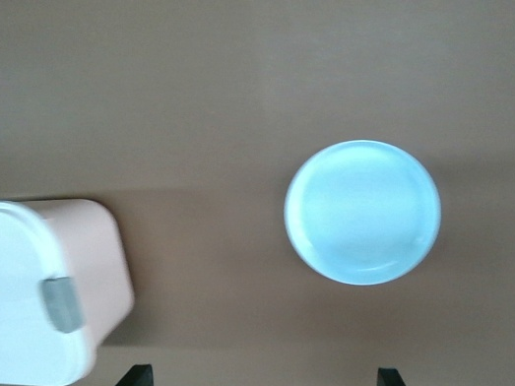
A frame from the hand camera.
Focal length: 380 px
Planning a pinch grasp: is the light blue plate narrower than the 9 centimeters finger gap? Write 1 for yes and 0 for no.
0

